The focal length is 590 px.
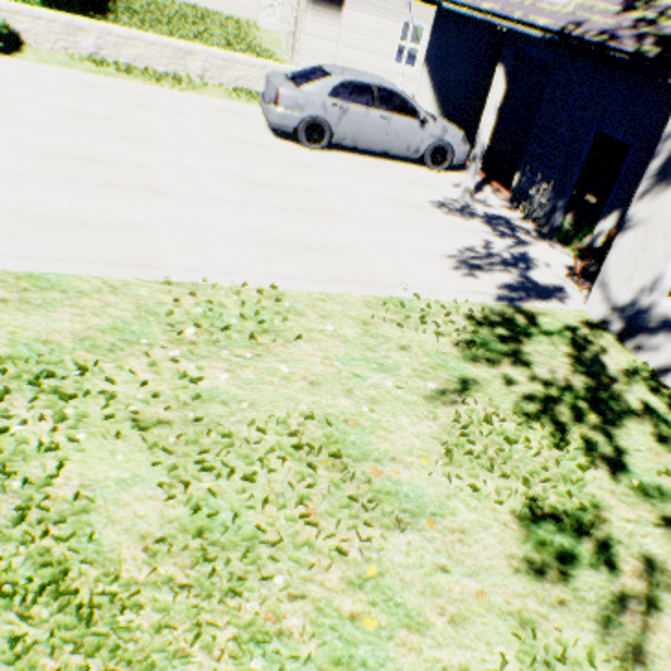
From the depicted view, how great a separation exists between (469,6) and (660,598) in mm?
12045

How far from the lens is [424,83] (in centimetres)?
1633

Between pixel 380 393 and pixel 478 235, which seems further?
pixel 478 235

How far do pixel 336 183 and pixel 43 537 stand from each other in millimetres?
9011

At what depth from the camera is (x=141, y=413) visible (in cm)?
505

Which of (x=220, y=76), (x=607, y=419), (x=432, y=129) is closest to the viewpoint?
(x=607, y=419)

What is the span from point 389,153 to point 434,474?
10335 millimetres

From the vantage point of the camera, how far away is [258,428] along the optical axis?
507cm

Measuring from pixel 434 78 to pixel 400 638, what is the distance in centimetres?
1568

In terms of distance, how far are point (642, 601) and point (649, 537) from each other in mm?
778

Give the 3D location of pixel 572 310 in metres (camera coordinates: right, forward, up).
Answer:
(3.66, 8.69, 0.38)

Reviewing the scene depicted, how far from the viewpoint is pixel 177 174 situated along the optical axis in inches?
401

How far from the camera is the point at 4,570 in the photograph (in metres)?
3.64

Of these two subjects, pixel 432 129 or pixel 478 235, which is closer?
pixel 478 235

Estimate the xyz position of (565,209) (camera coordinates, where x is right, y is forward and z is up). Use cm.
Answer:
(457, 1130, 248)

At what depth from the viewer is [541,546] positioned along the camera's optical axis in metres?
4.45

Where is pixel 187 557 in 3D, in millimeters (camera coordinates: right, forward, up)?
(-939, 3921, -1453)

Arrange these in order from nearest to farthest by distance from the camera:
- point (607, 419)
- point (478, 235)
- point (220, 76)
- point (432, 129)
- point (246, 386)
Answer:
point (246, 386) < point (607, 419) < point (478, 235) < point (432, 129) < point (220, 76)

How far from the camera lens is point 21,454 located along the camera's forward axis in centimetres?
448

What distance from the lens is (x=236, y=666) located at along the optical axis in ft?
11.0

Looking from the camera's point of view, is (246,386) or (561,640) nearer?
(561,640)

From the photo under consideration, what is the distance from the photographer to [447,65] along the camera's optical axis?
1619 centimetres

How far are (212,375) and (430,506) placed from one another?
237cm
